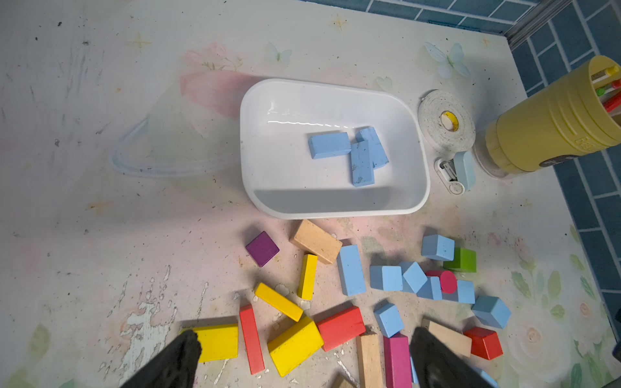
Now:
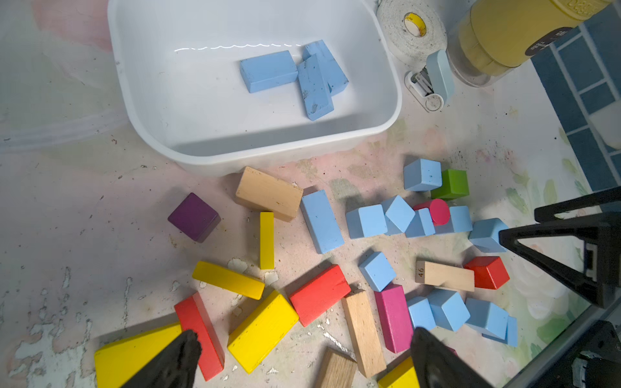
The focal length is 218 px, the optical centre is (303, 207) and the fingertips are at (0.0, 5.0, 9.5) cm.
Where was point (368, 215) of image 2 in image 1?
[389, 273]
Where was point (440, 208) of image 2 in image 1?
[449, 279]
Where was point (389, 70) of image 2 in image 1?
[423, 165]
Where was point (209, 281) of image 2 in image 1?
[265, 299]
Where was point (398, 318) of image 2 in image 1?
[400, 363]
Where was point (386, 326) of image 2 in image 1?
[389, 368]
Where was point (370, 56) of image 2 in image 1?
[409, 150]
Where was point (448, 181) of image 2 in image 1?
[459, 258]
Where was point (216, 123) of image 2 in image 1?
[285, 178]
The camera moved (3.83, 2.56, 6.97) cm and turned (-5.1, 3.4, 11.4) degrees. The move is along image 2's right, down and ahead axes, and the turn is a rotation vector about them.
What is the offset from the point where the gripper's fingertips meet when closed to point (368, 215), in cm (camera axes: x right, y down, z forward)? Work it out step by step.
Same point in image 1: (389, 273)
Lens distortion: small, but non-square pixels can throw off triangulation
Depth by eye ≈ 23.1 cm
Right of the camera = (x − centre x) × depth / focal length = (368 − 303) × 23.1 / 218 = 6.9 cm
Down from the camera = (y − centre y) × depth / focal length = (215 − 207) × 23.1 / 218 = 0.8 cm
From the fingertips = (right, down, depth) − fingertips = (6.9, 0.8, 23.1) − (0.0, 5.0, 9.5) = (6.9, -4.2, 13.6) cm
Would closing now pinch that exact spot? no
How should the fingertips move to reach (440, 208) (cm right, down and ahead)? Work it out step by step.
Same point in image 1: (449, 279)
Lens distortion: small, but non-square pixels can throw off triangulation
Depth by eye ≈ 25.7 cm
Right of the camera = (x − centre x) × depth / focal length = (440 − 303) × 25.7 / 218 = 16.2 cm
Down from the camera = (y − centre y) × depth / focal length = (208 − 207) × 25.7 / 218 = 0.1 cm
From the fingertips = (right, down, depth) − fingertips = (16.2, 0.1, 25.7) − (0.0, 5.0, 9.5) = (16.2, -4.9, 16.2) cm
Would closing now pinch that exact spot? no
